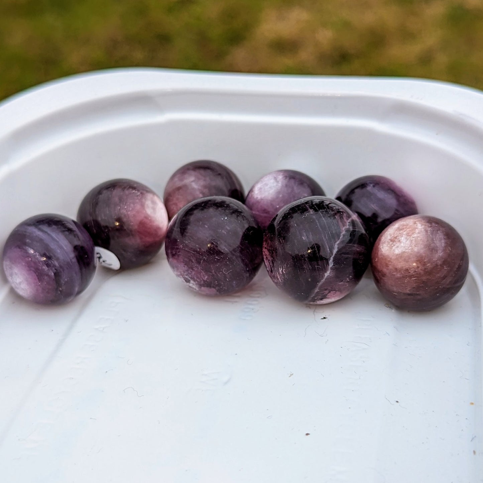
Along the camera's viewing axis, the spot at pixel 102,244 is 8.5 inches out.
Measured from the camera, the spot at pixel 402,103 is 8.8 inches away.
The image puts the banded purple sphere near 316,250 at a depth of 7.6 inches.
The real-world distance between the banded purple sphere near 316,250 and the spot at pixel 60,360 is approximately 2.7 inches.
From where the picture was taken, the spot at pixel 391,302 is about 8.1 inches away.
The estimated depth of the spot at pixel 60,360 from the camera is 7.8 inches.
